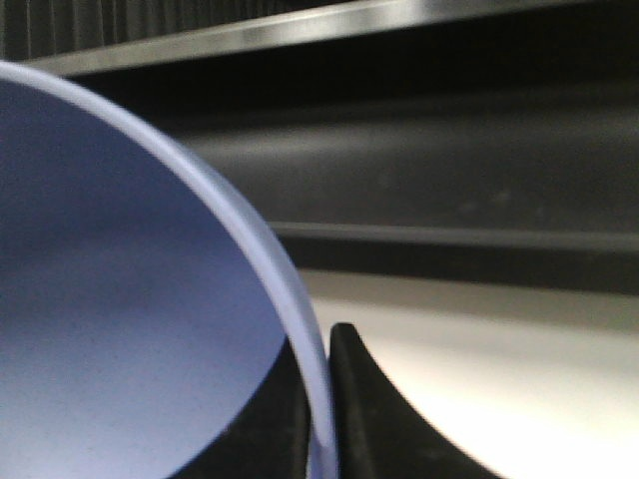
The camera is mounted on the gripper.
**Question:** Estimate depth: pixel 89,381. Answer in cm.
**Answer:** Approximately 15.2 cm.

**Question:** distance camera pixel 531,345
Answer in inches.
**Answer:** Looks like 11.5 in.

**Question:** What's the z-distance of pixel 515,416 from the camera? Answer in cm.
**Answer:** Close to 29.4 cm.

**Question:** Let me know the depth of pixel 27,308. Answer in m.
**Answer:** 0.149 m from the camera.

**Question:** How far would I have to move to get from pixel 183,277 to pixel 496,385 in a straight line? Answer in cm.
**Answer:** ~22.8 cm

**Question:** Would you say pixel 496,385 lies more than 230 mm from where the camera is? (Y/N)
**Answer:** Y.

